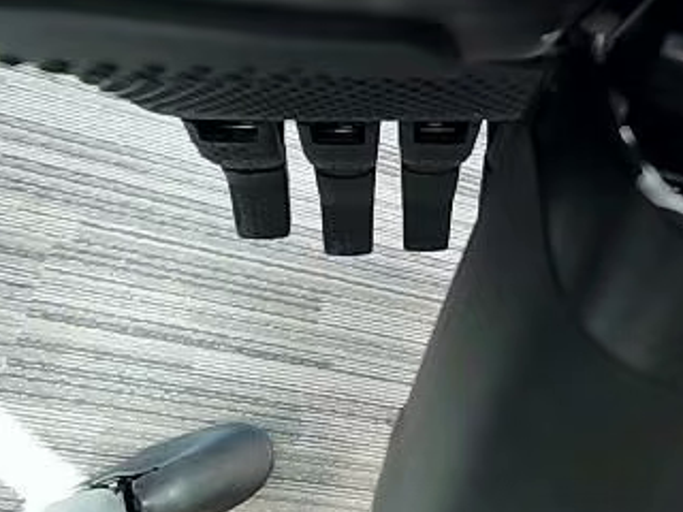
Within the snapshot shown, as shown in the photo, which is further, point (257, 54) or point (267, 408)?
point (267, 408)

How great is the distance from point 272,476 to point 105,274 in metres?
0.235

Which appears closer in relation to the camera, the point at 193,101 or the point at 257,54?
the point at 257,54

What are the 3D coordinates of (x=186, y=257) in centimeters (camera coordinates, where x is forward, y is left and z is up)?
(63.6, 14.2, 0.1)

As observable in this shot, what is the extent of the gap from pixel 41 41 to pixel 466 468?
75 millimetres

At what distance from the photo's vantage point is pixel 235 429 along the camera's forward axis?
590 millimetres

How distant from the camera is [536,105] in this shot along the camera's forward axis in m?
0.074

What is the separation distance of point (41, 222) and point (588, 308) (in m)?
0.630

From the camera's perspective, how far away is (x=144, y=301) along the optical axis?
0.626 metres

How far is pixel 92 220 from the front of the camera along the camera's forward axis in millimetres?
632

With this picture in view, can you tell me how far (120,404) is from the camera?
0.611m

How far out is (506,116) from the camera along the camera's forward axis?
0.272 ft

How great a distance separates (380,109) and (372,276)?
1.859 ft

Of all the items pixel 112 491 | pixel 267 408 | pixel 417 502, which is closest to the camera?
pixel 417 502

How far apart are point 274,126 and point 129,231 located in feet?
1.766

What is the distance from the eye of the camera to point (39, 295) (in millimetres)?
617

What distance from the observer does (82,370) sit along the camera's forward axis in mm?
613

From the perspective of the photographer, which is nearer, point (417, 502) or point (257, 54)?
point (257, 54)

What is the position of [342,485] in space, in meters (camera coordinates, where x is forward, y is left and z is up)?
(0.621, -0.004, -0.206)

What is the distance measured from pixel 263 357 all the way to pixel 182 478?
12.4 centimetres

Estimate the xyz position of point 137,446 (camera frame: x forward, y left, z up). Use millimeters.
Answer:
(606, 170, -160)

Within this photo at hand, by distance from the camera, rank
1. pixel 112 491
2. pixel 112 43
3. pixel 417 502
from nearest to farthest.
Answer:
1. pixel 112 43
2. pixel 417 502
3. pixel 112 491

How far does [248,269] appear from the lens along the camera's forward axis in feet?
2.104
